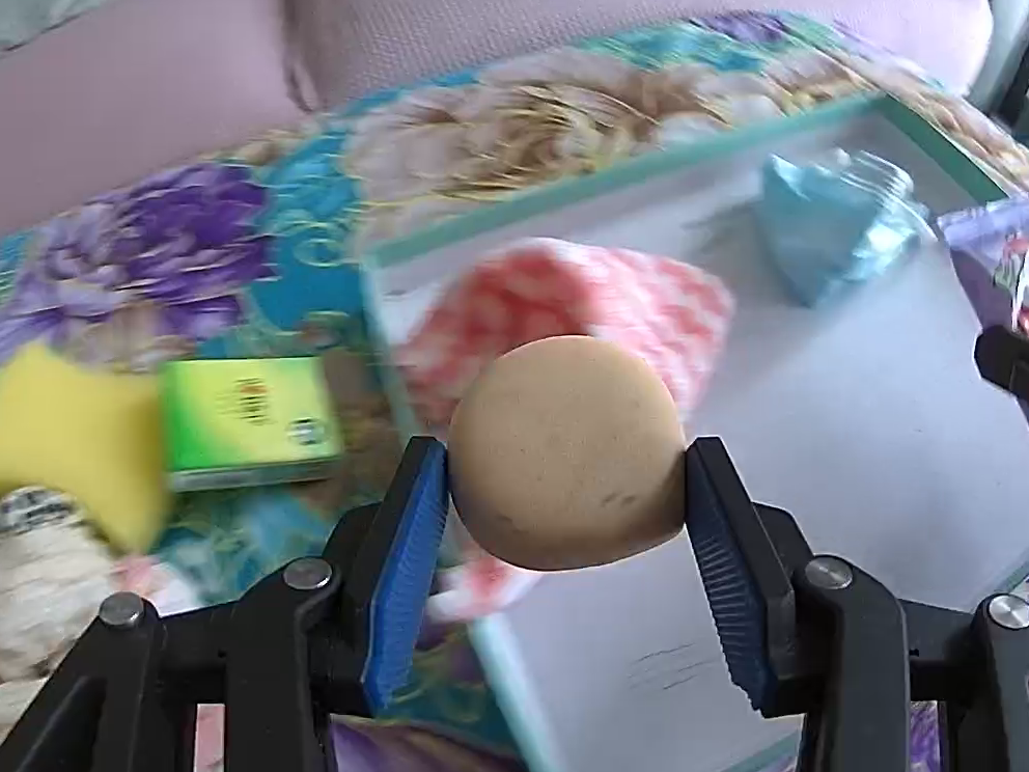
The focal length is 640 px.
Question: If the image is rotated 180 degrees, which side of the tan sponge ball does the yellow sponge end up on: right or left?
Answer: right

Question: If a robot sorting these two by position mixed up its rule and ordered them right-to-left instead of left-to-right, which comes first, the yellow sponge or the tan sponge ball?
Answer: the tan sponge ball

